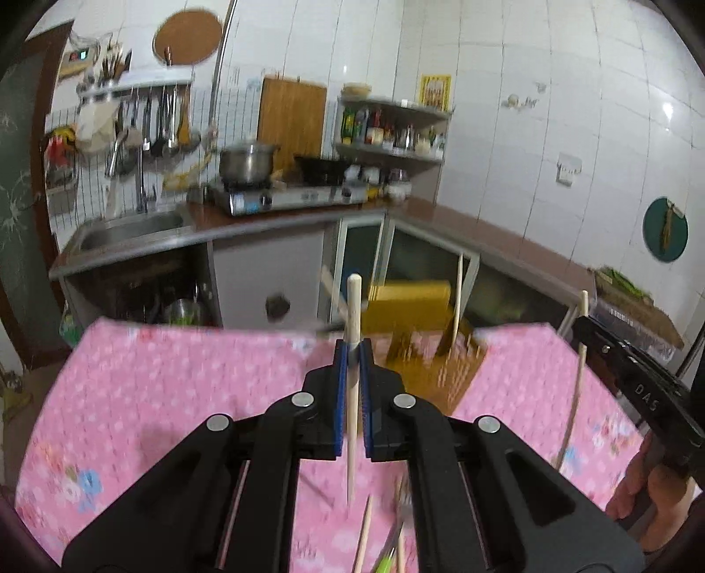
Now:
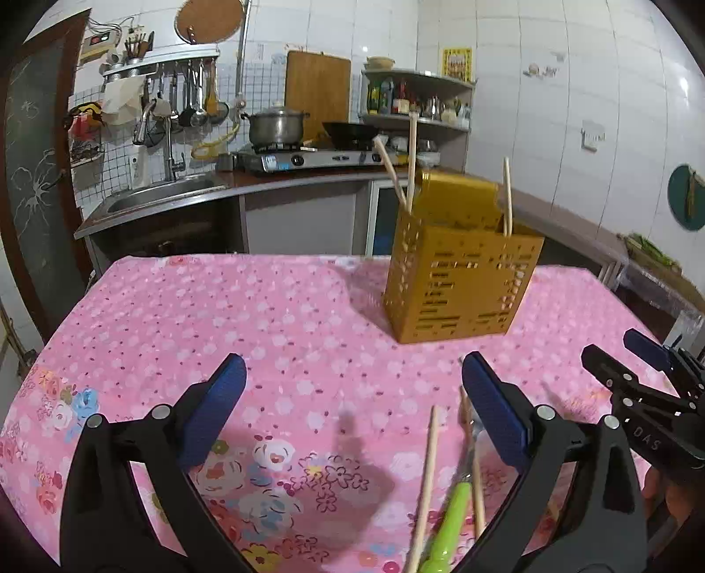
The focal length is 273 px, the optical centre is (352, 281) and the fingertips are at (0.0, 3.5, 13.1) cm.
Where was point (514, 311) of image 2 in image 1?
[460, 397]
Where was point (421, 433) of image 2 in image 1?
[358, 518]
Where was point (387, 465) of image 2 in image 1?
[330, 542]
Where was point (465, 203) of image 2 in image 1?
[414, 312]
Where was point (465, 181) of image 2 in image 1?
[414, 293]
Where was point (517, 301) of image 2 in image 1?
[464, 387]
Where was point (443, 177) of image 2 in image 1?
[391, 294]
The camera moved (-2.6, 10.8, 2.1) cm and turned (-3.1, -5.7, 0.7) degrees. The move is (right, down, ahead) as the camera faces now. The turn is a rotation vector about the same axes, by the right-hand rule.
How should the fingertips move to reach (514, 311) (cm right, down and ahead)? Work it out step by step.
Match in image 1: (460, 397)
Lens distortion: too large to triangulate
Depth by eye ≈ 28.8 cm
Right of the camera ≈ 19.7 cm
Down from the camera ≈ 3.7 cm
Offset = (right, down, depth) - fingertips = (19.7, 3.7, 28.8) - (0.0, 3.5, 13.1) = (19.7, 0.2, 15.7) cm
Is that point where the fingertips would close? no
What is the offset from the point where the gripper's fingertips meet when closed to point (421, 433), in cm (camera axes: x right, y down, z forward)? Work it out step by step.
Match in image 1: (358, 518)
Lens distortion: too large to triangulate
Depth by eye ≈ 19.0 cm
Right of the camera ≈ 5.6 cm
Down from the camera ≈ 12.3 cm
Offset = (right, down, depth) - fingertips = (5.6, 12.3, 19.0) - (0.0, 3.5, 13.1) = (5.6, 8.8, 5.9) cm
Is that point where the fingertips would close? no
